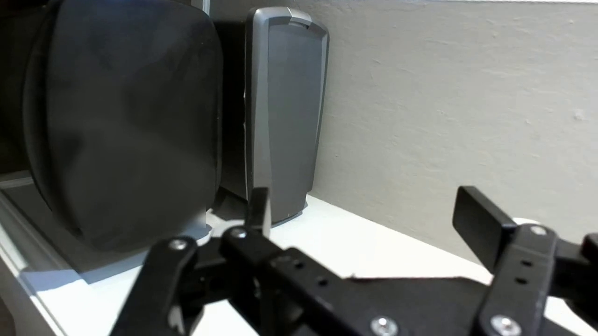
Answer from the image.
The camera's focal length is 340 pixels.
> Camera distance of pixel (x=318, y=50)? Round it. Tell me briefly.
About 78 centimetres from the camera.
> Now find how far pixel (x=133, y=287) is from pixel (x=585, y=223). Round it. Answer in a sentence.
They're about 78 centimetres apart.
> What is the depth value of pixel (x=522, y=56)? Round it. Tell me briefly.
Looks like 63 centimetres.
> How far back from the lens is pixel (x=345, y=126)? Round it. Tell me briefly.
88 centimetres, roughly.
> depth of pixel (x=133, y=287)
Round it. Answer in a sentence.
Pixel (x=133, y=287) sits about 9 centimetres away.
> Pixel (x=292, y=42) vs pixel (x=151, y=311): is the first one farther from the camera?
Yep
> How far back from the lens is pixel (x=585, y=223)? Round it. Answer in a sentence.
The camera is 63 centimetres from pixel (x=585, y=223).
